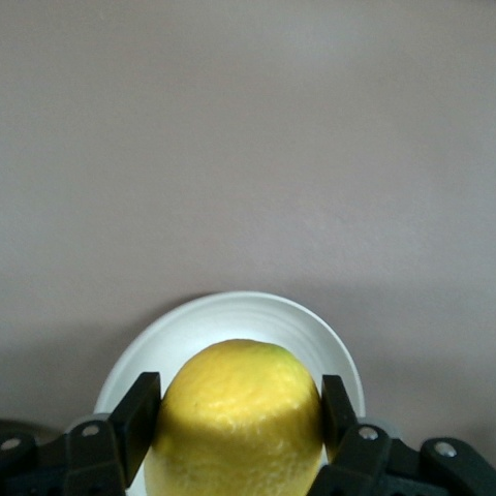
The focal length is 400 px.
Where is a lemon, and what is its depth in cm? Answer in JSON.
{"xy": [238, 431], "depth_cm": 11.7}
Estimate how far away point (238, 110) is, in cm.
32.4
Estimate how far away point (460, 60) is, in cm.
40.3
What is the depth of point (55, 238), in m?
0.28
